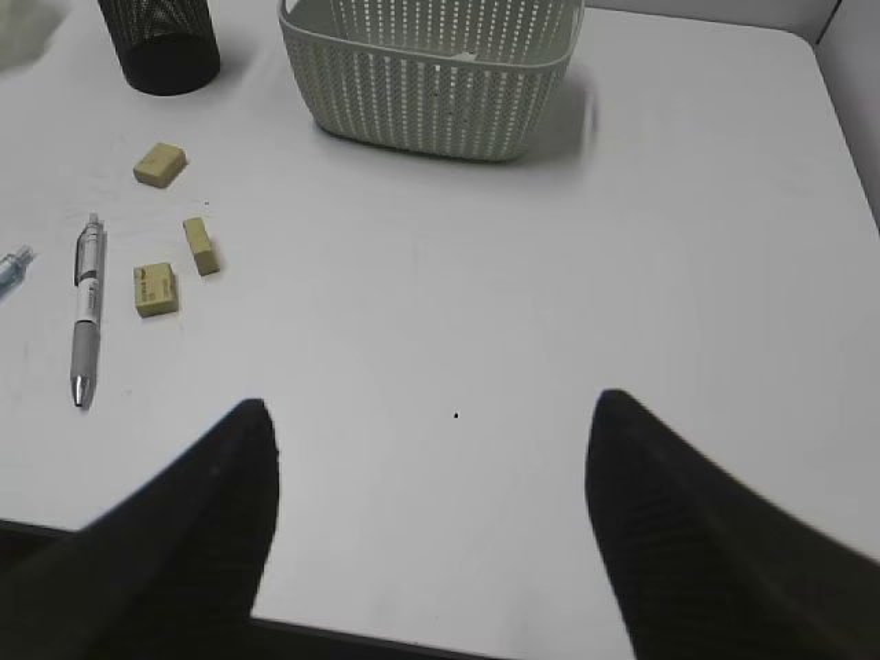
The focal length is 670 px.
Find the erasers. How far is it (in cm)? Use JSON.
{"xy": [156, 289], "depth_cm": 40.6}
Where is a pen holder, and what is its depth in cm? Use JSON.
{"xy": [158, 41], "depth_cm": 51.2}
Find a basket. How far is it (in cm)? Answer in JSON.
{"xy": [433, 76], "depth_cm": 44.2}
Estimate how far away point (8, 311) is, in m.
0.41
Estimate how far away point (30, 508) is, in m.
0.34
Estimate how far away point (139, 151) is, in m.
0.50
